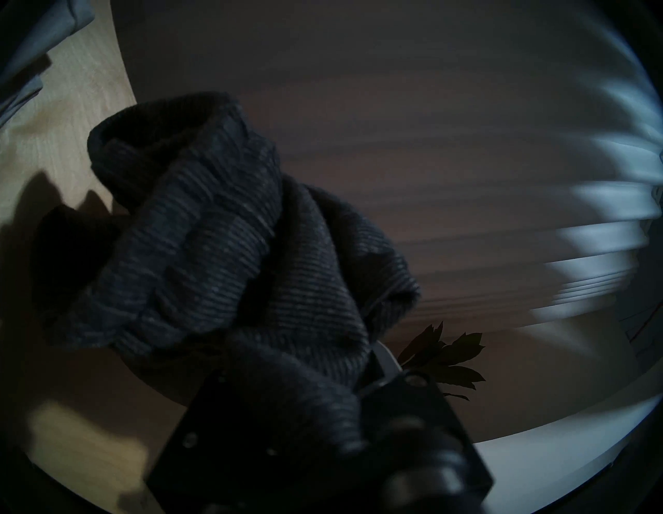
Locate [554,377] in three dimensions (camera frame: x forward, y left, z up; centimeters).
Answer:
(120.4, -134.3, -71.9)

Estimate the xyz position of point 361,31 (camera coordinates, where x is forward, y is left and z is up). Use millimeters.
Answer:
(543, -89, 550)

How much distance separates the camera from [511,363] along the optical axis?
1.316 m

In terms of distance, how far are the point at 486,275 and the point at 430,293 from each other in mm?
268

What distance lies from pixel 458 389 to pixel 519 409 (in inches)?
15.26

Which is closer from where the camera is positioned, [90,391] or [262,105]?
[90,391]

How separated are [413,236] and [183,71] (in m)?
0.905

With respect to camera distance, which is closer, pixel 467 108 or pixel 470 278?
pixel 467 108

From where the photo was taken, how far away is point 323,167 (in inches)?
30.48

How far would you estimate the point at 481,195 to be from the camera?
0.841 m

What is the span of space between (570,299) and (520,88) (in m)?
1.340

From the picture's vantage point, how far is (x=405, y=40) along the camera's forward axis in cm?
55.3

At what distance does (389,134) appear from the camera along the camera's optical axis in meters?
0.711

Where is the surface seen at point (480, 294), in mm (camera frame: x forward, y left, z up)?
(1182, -766, -191)

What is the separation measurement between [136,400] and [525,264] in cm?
140.3

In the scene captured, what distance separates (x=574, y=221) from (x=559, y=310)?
73.0 centimetres

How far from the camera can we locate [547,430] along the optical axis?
62.4cm

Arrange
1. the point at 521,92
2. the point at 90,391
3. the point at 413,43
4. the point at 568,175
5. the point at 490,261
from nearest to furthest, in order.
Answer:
the point at 90,391, the point at 413,43, the point at 521,92, the point at 568,175, the point at 490,261

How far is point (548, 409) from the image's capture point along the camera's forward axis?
1096mm

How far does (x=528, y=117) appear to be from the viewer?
26.24 inches

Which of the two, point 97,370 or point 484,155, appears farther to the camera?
point 484,155

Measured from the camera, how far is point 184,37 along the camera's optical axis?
20.83 inches

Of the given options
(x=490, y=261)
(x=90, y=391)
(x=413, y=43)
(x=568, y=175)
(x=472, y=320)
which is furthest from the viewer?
(x=472, y=320)
